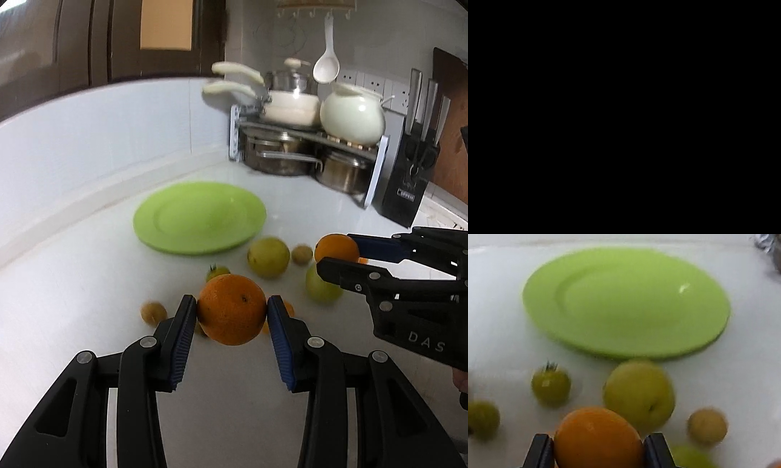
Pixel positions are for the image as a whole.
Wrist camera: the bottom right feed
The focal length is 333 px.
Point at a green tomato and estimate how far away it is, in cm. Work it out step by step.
Pixel: (550, 385)
Edges: (539, 369), (565, 403)
Apparent size = sqrt((565 - 539)^2 + (403 - 369)^2) = 43 px
True size ≈ 3.2 cm
Distance = focal length * true size / apparent size = 333 * 3.2 / 43 = 24.8 cm
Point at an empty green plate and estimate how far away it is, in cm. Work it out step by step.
Pixel: (625, 303)
Edges: (523, 303), (730, 303)
Apparent size = 730 - 523 = 207 px
True size ≈ 22.0 cm
Distance = focal length * true size / apparent size = 333 * 22.0 / 207 = 35.4 cm
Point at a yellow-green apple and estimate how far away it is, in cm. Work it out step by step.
Pixel: (638, 393)
Edges: (612, 370), (670, 417)
Apparent size = sqrt((670 - 612)^2 + (417 - 370)^2) = 75 px
True size ≈ 5.1 cm
Distance = focal length * true size / apparent size = 333 * 5.1 / 75 = 22.6 cm
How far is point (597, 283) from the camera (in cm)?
39.3
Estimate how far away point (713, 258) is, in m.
0.480
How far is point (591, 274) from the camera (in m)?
0.408
